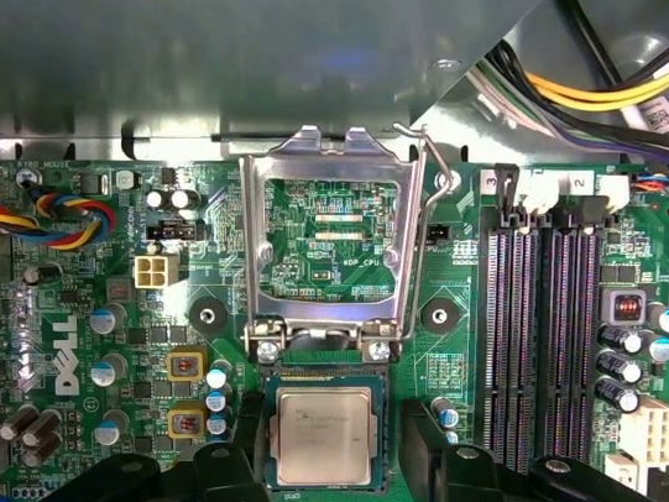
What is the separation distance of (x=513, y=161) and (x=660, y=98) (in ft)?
0.182

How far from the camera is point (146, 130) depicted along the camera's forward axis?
0.147 m

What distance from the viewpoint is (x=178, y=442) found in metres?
0.156

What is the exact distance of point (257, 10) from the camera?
6.6 cm

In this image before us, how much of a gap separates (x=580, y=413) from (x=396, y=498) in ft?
0.217

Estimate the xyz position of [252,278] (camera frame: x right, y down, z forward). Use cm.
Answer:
(-2.3, 0.8, 13.9)

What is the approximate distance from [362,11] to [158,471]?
0.314 feet

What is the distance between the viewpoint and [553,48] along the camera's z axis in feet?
0.550

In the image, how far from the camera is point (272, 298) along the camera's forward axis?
14.8cm

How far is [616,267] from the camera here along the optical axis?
0.531ft

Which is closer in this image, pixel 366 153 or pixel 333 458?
pixel 366 153

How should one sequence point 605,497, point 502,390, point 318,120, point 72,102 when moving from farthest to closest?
1. point 502,390
2. point 318,120
3. point 72,102
4. point 605,497

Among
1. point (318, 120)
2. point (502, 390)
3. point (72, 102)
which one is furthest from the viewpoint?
point (502, 390)

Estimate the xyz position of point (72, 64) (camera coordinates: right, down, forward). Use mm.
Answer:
(-47, -33, 86)

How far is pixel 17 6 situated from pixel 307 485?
14.6 cm

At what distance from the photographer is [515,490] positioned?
0.333ft

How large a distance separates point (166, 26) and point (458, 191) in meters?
0.109

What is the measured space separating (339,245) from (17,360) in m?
0.111

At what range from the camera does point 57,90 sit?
0.102 meters

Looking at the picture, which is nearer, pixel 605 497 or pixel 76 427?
pixel 605 497

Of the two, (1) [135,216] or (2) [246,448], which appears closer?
(2) [246,448]

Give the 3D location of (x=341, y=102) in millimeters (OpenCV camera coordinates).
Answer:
(2, -35, 116)

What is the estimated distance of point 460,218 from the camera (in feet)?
0.520
